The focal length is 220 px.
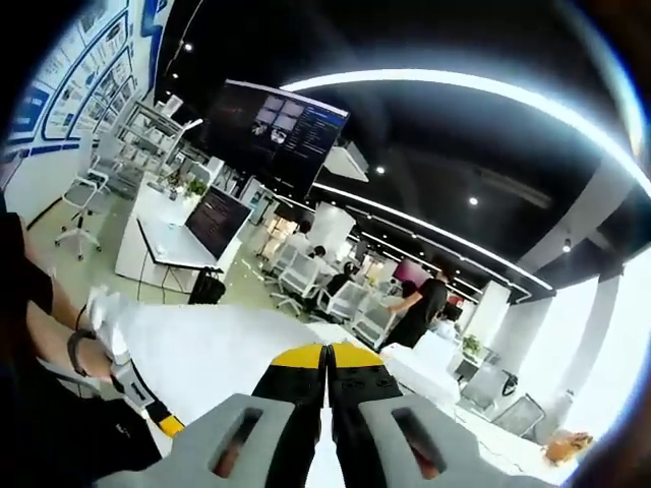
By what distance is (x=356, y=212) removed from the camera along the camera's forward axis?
5.702 m

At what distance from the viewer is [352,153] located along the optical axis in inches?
118.00

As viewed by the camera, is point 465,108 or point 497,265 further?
point 497,265

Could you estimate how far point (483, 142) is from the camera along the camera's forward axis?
165.9 cm

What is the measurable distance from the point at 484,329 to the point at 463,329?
24.20 inches

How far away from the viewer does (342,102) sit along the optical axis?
2.352 meters

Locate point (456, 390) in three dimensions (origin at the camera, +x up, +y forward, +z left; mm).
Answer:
(-605, 623, -546)

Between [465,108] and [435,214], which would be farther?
[435,214]

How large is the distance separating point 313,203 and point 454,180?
154.90 inches

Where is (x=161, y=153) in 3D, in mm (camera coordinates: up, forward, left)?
(1932, 3100, 3382)

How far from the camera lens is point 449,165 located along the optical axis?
7.840ft

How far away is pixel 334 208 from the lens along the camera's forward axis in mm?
5577

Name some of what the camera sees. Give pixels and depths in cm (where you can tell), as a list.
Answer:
- monitor desk [209,224]: 75.1 cm
- table [224,346]
- big dark screen [275,127]: 67.3 cm

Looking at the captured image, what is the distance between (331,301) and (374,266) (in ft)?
8.678

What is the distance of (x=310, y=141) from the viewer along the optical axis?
66.9cm

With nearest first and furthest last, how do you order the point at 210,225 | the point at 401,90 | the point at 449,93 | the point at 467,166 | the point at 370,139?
1. the point at 210,225
2. the point at 449,93
3. the point at 401,90
4. the point at 467,166
5. the point at 370,139

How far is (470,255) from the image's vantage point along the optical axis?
4574mm

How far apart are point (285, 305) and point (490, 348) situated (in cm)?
544.4
